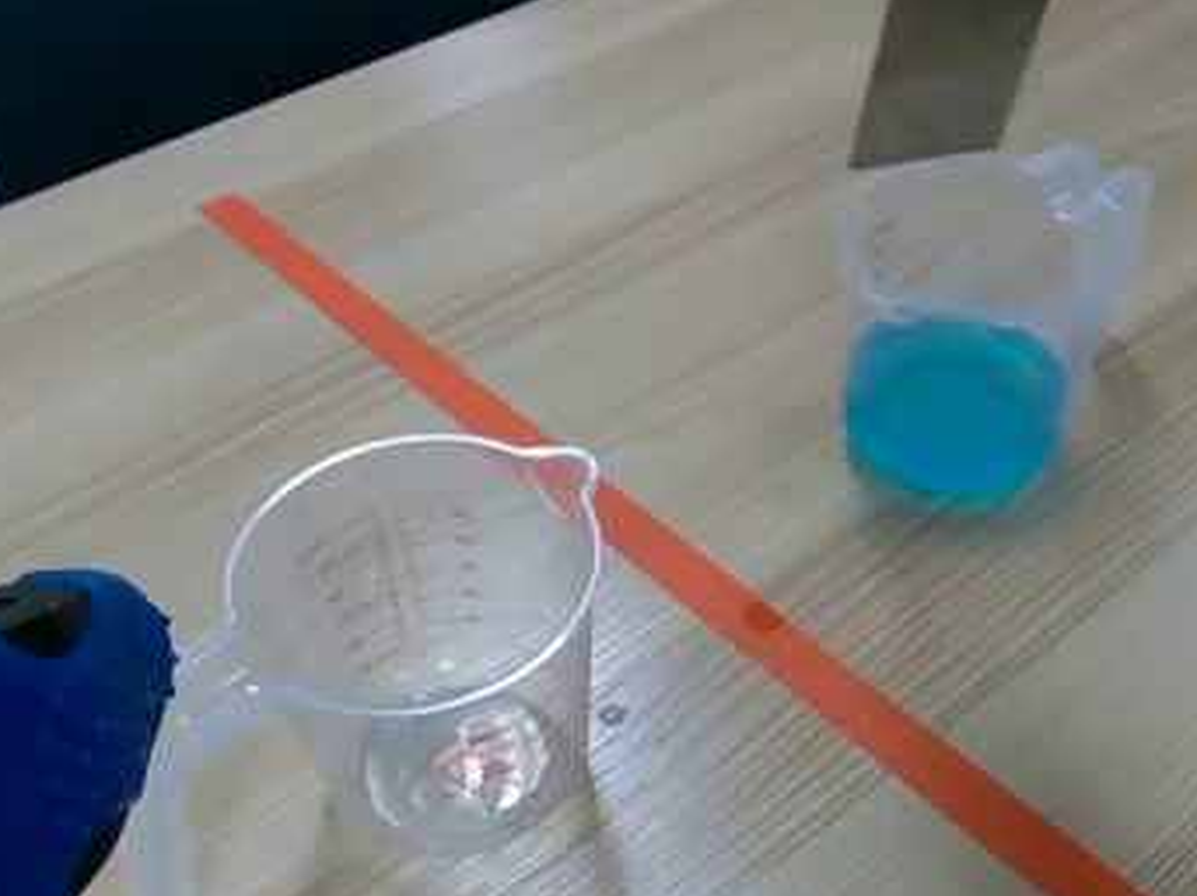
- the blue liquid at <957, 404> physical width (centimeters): 7
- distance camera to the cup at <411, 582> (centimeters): 39
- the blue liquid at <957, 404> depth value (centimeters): 44
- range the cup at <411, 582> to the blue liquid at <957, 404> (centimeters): 18
